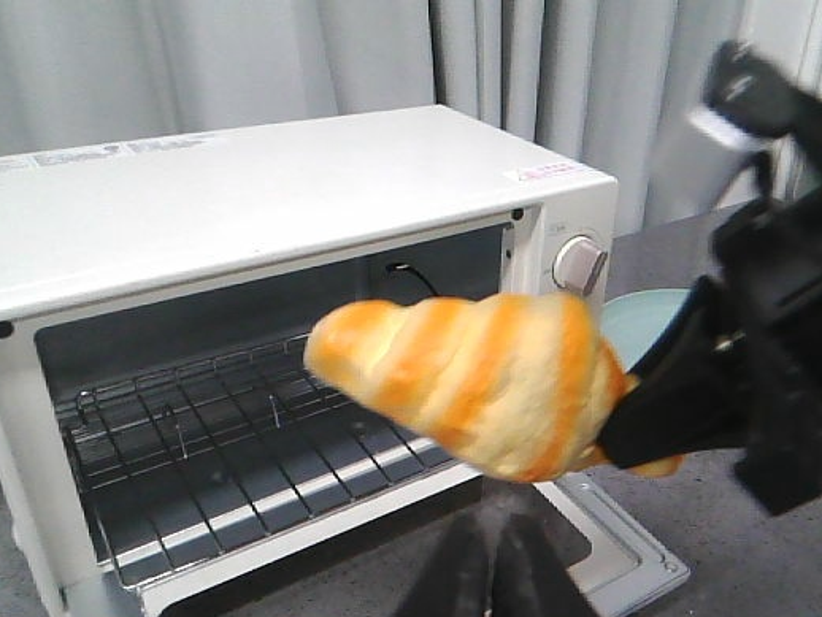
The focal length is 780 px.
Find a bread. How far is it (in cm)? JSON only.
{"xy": [510, 379], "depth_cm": 27.5}
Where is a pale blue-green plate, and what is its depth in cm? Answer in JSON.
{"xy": [632, 321], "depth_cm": 72.3}
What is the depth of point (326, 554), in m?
0.47
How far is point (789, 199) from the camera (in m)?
0.25
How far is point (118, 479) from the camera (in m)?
0.46
